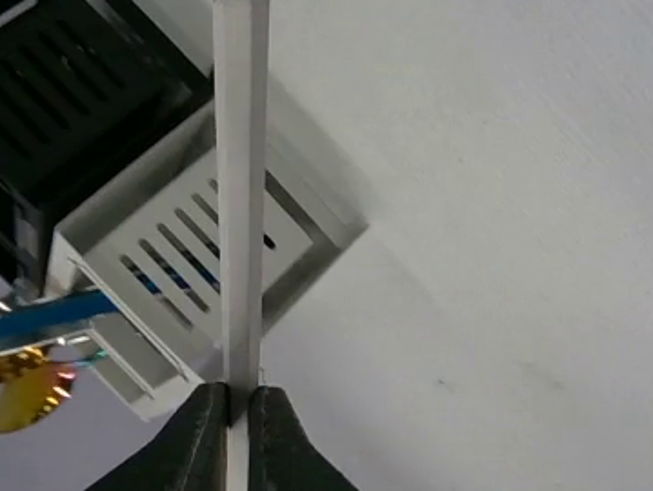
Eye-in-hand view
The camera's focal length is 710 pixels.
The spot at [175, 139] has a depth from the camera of 376 millimetres.
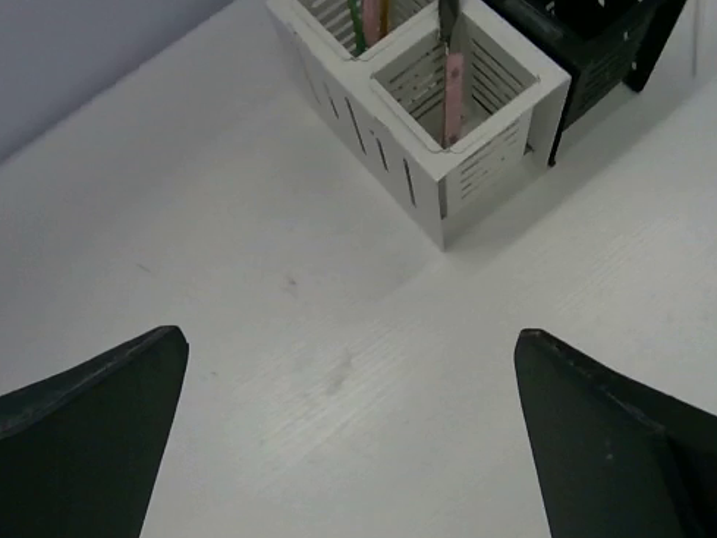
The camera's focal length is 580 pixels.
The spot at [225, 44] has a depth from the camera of 566 millimetres.
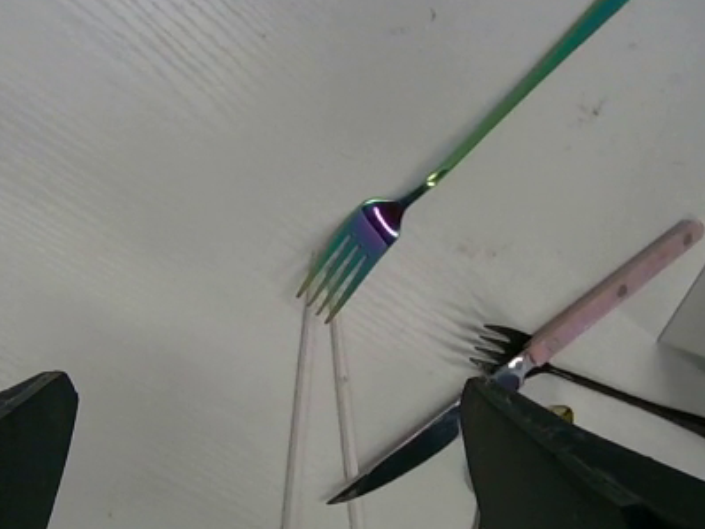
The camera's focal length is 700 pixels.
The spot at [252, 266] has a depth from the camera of 286 millimetres.
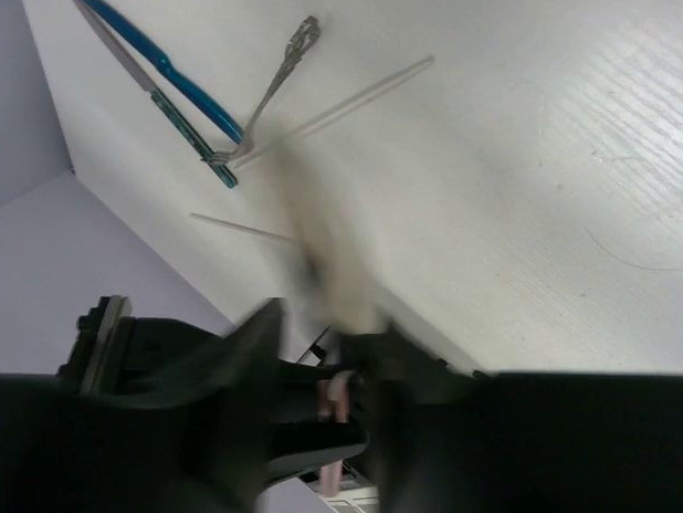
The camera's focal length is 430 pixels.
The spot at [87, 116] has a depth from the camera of 539 millimetres.
